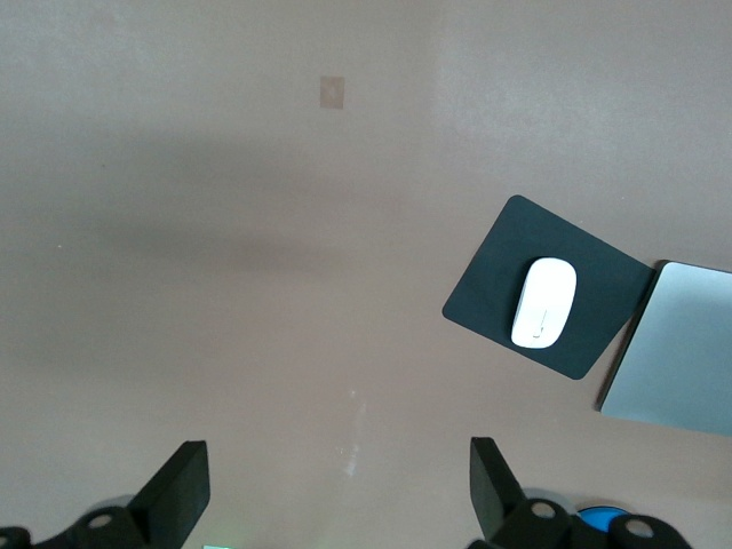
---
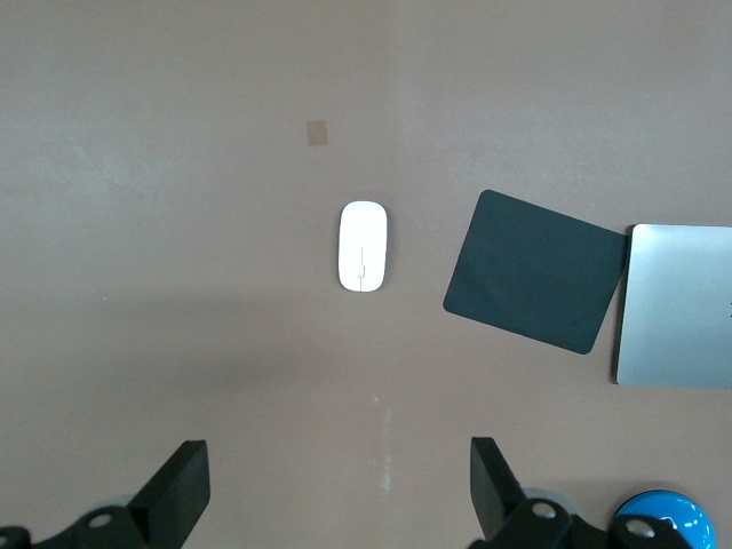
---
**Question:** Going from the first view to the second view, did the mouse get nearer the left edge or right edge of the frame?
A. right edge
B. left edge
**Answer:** B

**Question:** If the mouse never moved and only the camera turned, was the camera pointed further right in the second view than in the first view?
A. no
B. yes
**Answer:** B

